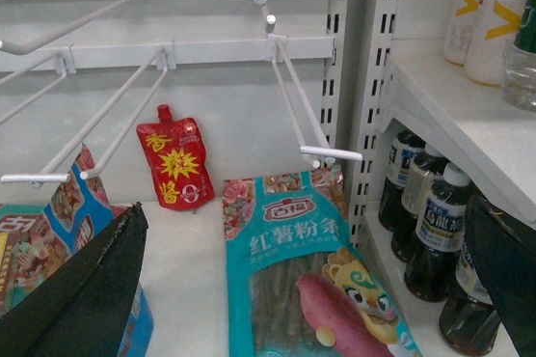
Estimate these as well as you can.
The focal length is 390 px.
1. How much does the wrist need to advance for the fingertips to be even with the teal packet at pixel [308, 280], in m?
About 0.229 metres.
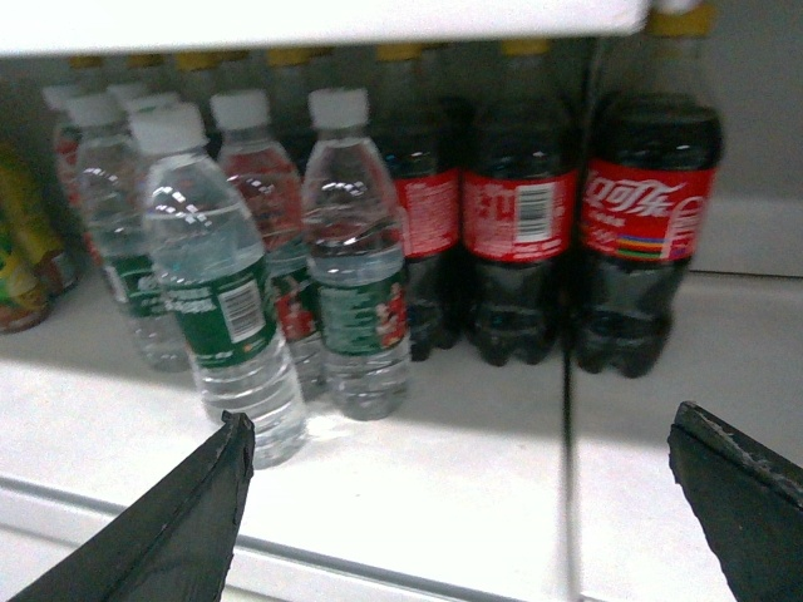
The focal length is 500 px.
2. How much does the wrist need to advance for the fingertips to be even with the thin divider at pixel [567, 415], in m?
About 0.206 metres.
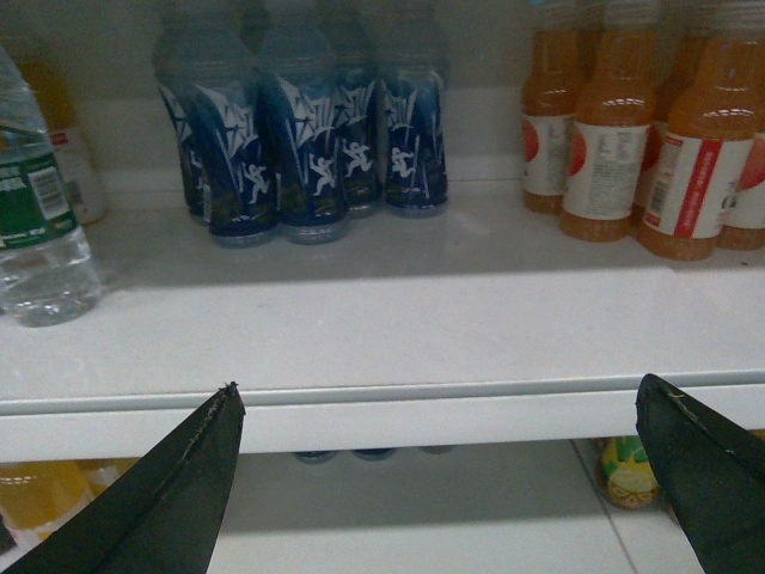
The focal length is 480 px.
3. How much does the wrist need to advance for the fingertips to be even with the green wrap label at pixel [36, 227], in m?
About 0.219 metres.
